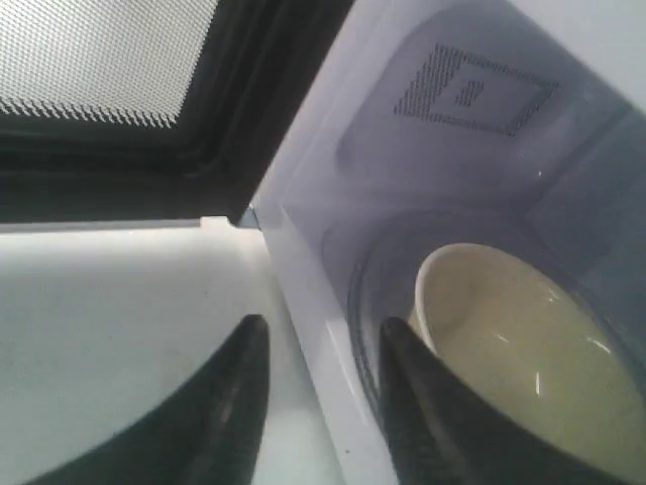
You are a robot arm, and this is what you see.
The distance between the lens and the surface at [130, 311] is 11 inches.
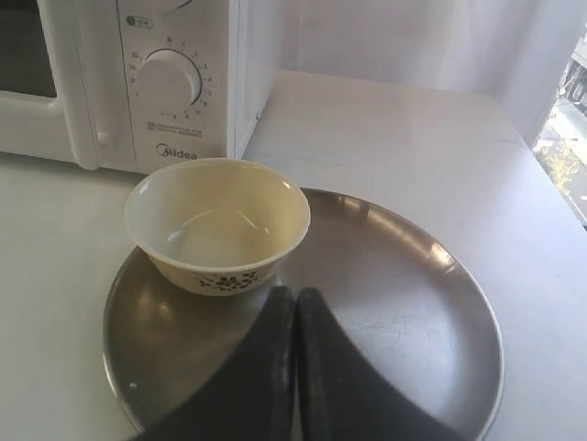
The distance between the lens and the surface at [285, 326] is 4 inches.
